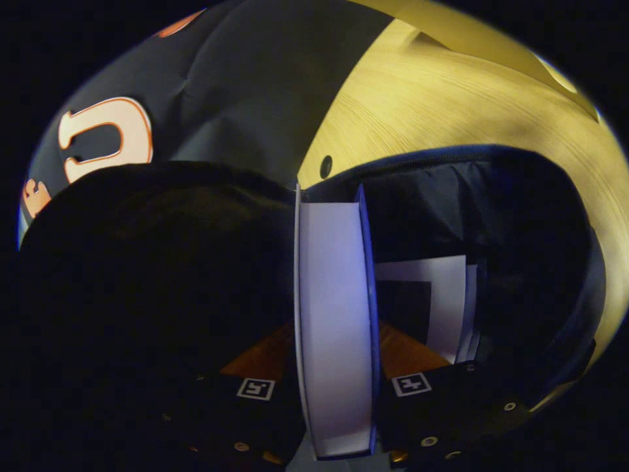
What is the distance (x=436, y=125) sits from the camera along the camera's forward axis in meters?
0.17

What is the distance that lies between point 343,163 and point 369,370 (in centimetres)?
35.2

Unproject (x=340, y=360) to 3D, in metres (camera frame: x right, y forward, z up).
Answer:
(0.010, 0.075, -0.061)

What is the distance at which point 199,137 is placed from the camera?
13.42 inches

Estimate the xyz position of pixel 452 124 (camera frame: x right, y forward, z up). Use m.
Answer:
(0.140, 0.153, 0.134)

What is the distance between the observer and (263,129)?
392 millimetres

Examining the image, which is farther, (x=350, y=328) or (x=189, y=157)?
(x=189, y=157)

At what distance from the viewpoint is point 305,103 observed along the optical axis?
1.196 ft

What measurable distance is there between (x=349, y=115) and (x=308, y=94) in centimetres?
11.2

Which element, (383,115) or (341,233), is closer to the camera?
(341,233)

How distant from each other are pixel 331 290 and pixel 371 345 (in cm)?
3.4

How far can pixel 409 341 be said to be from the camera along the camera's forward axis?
89mm

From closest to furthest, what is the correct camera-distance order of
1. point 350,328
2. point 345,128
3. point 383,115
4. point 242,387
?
point 242,387 → point 350,328 → point 383,115 → point 345,128

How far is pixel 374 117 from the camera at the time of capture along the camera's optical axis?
266 mm

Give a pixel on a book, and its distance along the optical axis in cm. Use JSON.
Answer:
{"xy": [334, 288], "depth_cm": 9.1}

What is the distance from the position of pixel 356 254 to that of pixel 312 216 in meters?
0.03

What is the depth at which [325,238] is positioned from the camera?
102 mm

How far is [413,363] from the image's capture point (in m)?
0.07
